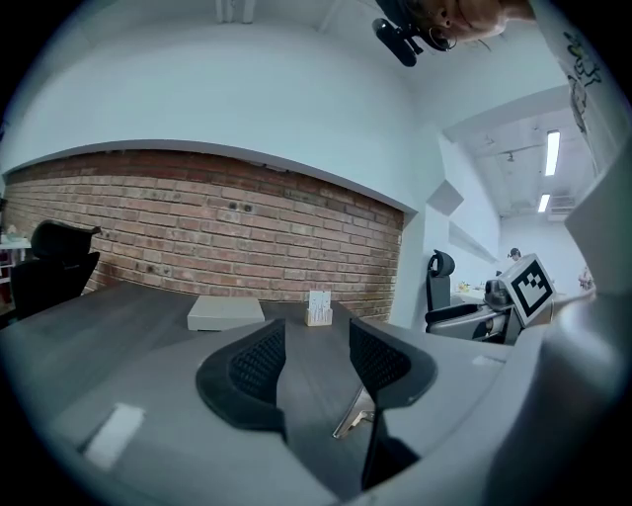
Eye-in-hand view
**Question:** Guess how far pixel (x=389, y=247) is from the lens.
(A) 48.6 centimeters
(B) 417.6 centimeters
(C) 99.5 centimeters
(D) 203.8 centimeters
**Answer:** C

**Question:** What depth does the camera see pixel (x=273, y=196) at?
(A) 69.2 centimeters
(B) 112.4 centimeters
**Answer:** A

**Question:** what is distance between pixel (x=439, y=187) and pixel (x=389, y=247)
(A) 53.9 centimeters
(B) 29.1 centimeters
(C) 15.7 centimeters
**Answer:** A

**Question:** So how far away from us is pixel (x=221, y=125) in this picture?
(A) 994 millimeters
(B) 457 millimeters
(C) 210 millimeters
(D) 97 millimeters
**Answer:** B

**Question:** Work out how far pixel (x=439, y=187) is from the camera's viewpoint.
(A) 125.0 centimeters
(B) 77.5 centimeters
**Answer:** B

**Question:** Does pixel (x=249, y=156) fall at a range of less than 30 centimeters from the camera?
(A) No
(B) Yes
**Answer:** A

